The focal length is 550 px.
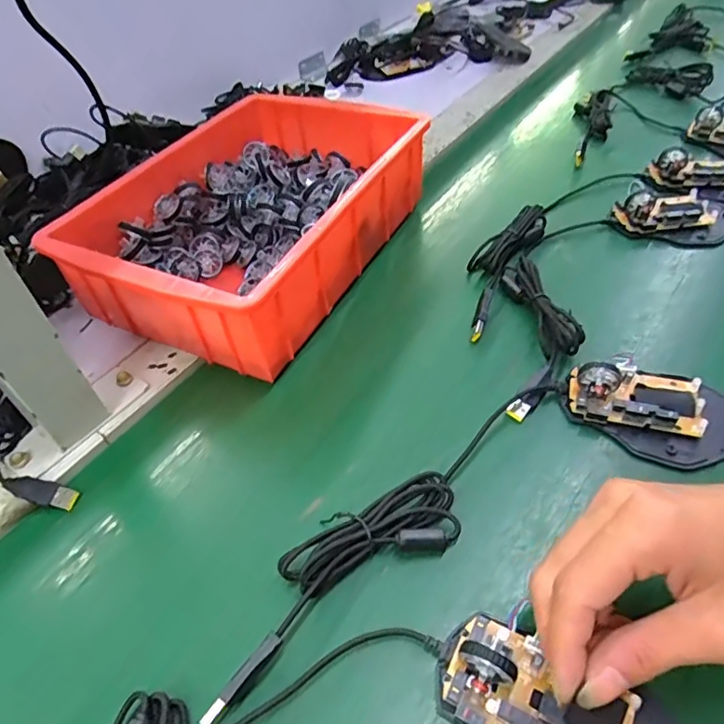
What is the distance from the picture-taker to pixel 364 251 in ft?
1.534

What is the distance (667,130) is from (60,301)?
0.650m

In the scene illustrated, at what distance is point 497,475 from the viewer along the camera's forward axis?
13.07 inches

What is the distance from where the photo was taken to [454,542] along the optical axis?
1.007 feet

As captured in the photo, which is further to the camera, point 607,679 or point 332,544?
point 332,544

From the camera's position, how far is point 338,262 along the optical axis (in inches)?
16.94

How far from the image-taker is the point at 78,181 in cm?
56.7

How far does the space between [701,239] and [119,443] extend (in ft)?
1.638

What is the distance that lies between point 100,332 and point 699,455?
44.3 centimetres

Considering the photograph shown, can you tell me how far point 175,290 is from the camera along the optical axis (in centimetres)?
34.6

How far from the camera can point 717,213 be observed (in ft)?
1.602

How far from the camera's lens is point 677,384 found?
36.3cm

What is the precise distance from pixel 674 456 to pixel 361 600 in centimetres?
20.7

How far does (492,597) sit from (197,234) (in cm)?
38.4

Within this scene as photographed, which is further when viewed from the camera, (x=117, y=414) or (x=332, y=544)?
(x=117, y=414)

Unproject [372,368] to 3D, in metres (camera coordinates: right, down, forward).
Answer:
(0.008, 0.006, 0.435)

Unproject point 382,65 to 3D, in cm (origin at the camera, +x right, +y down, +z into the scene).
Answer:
(3.1, -44.4, 82.3)

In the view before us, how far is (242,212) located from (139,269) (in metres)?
0.168

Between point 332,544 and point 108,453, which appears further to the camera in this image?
point 108,453

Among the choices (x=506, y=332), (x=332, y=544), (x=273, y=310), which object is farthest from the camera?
(x=506, y=332)

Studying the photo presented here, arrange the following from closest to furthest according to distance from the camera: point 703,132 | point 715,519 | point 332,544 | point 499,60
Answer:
point 715,519 → point 332,544 → point 703,132 → point 499,60

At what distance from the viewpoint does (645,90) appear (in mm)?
678

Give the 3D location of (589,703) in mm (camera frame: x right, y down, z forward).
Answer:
(92, 138, 222)
